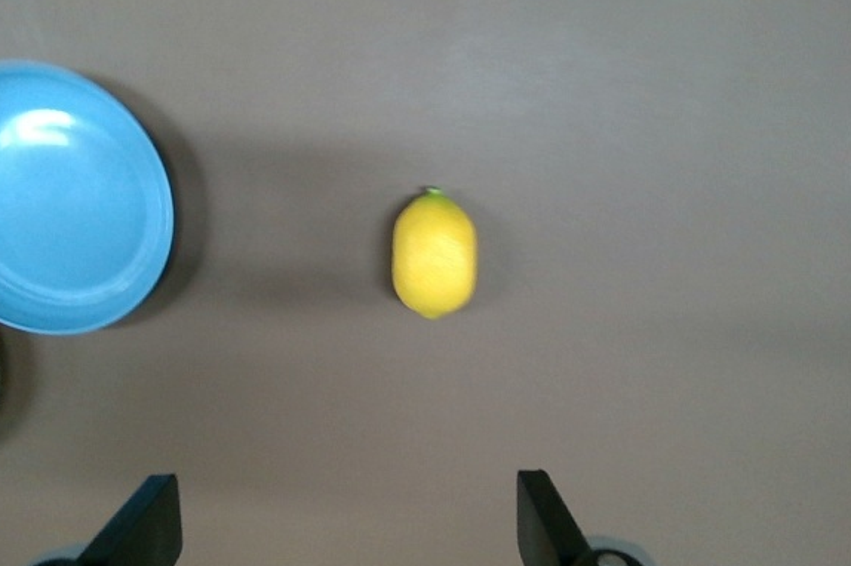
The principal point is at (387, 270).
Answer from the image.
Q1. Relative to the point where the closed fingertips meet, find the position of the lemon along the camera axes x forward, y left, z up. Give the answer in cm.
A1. (21.8, -4.2, 8.3)

